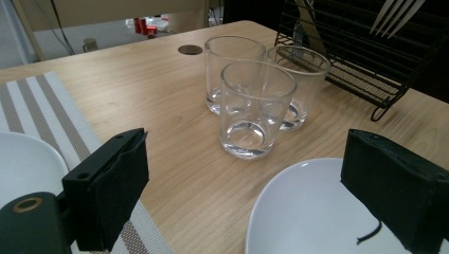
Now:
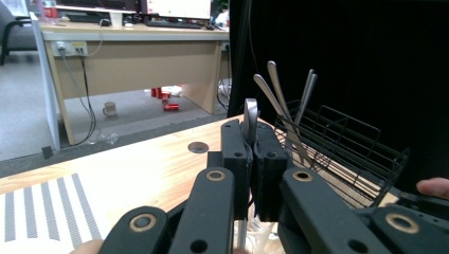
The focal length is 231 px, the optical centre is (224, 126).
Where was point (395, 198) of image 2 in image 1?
[419, 93]
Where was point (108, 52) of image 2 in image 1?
out of view
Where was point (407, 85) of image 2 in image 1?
out of view
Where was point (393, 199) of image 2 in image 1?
[416, 94]
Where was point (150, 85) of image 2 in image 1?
[131, 14]
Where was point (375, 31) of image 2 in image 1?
out of view
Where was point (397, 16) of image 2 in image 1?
out of view
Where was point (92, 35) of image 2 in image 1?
out of view
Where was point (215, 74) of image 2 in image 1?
[204, 1]
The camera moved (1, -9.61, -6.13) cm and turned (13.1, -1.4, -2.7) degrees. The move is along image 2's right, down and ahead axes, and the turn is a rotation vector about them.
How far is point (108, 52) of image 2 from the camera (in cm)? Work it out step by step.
In image 1: out of view, so can't triangulate
Depth by eye ≈ 141.5 cm
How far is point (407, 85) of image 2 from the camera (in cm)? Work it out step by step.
In image 1: out of view, so can't triangulate
Depth by eye ≈ 92.9 cm
